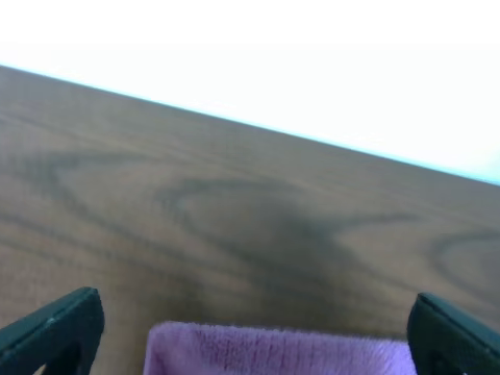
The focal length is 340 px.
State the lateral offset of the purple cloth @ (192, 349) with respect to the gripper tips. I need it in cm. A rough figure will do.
Left 3 cm.
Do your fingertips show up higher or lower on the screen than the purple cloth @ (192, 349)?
Higher.
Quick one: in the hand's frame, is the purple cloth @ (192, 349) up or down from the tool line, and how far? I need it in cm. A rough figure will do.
Down 8 cm.
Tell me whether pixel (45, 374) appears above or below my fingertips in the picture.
Below.
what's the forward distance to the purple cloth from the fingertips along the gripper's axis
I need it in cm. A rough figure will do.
Approx. 5 cm.
